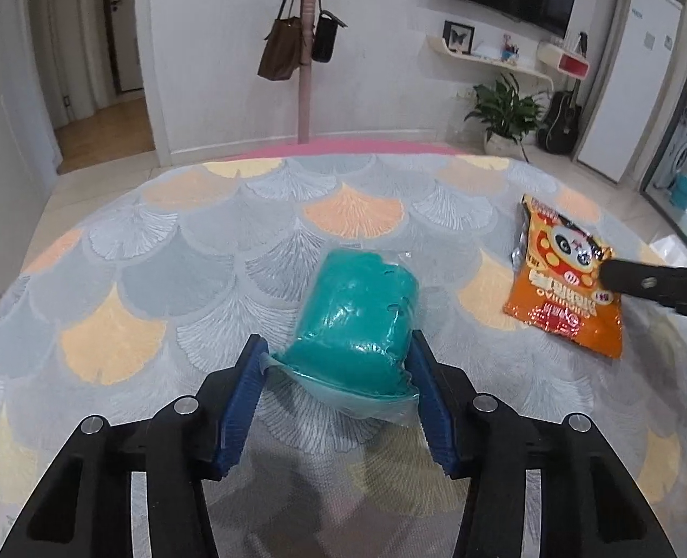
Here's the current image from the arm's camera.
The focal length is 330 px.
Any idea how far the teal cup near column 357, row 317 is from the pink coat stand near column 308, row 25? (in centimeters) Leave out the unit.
125.8
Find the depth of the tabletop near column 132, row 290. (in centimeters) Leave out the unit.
14.0
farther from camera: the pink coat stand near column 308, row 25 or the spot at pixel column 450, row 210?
pink coat stand near column 308, row 25
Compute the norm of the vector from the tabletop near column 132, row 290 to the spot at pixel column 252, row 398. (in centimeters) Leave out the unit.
9.3
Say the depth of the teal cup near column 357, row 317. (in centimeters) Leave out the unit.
11.1
